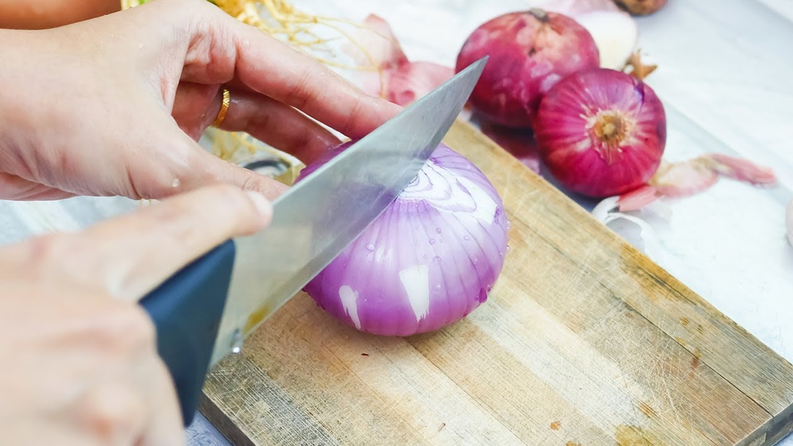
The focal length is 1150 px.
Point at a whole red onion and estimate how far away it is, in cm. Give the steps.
Pixel: (524, 61)
Endpoints: (470, 98), (580, 25)
Apparent span = √((580 - 470)² + (98 - 25)²) = 132 px
True span ≈ 7.4 cm
Distance from the camera = focal length · true span / apparent span = 1150 · 7.4 / 132 = 64.5 cm
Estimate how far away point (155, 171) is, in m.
0.48
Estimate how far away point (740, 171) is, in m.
0.69
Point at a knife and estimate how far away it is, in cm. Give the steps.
Pixel: (295, 241)
Endpoints: (165, 358), (486, 61)
Apparent span = √((486 - 165)² + (358 - 61)²) = 437 px
True span ≈ 17.5 cm
Distance from the camera = focal length · true span / apparent span = 1150 · 17.5 / 437 = 46.1 cm
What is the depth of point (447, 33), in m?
0.77
